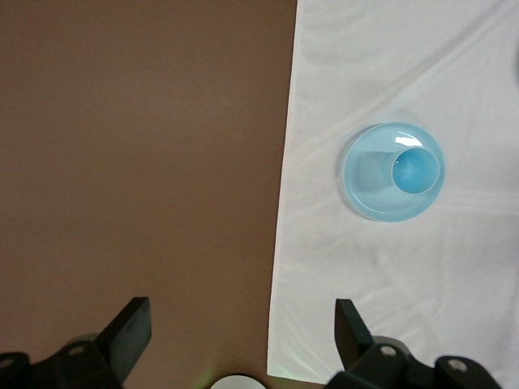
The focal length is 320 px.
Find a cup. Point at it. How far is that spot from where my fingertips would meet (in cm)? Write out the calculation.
Where the fingertips would meet: at (242, 316), depth ≈ 16.4 cm
Cup: at (415, 170), depth ≈ 55.2 cm
Forward = object depth − fingertip depth = 55.2 − 16.4 = 38.8 cm
Right of the fingertips ≈ 28.1 cm
Down from the fingertips ≈ -11.1 cm
Total distance = √(forward² + right² + down²) = √(38.8² + 28.1² + (-11.1)²) = 49.2 cm
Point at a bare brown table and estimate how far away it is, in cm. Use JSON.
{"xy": [244, 325], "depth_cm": 66.0}
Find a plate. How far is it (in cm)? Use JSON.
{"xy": [365, 181], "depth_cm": 59.1}
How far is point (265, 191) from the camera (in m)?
0.61
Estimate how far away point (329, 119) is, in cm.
58.1
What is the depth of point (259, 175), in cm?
60.6
